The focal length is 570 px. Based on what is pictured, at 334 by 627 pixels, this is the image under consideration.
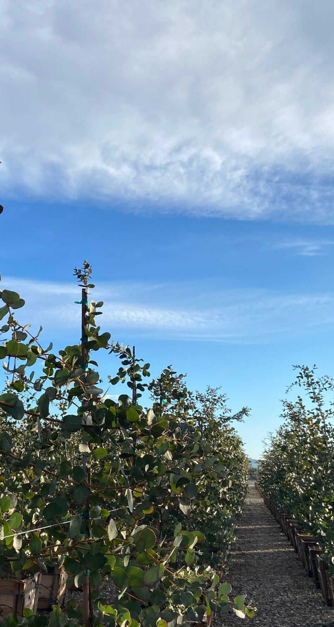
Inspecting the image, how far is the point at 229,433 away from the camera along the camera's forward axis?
12165 millimetres

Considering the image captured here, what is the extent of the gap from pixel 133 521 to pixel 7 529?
0.77m

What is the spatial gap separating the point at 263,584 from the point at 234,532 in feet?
6.66

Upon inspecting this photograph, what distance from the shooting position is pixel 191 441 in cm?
229

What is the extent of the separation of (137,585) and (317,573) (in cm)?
837

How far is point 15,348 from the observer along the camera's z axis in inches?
59.6

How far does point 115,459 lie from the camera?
2.34 metres

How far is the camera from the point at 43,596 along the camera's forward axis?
635cm

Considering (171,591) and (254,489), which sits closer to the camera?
(171,591)

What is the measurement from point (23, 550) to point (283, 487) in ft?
42.1

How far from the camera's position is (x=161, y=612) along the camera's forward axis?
1843 millimetres

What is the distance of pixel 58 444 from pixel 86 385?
0.82 m

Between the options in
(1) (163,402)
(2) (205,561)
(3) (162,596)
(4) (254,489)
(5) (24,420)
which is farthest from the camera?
(4) (254,489)

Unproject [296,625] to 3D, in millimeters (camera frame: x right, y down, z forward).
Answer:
(1627, 3925, 6843)

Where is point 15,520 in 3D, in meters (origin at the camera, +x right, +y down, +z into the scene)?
(-0.38, 0.52, 1.37)

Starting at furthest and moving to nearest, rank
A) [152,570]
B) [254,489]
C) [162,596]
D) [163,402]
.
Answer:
[254,489] → [163,402] → [162,596] → [152,570]

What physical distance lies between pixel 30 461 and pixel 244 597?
0.82 meters

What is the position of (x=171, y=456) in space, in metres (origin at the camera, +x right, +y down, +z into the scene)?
(0.02, 0.54, 2.08)

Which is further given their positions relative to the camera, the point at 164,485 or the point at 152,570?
the point at 164,485

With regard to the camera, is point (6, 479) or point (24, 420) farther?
point (24, 420)

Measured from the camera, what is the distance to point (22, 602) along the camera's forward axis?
5522 mm

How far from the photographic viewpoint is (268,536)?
49.7 feet

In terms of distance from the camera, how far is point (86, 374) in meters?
1.75
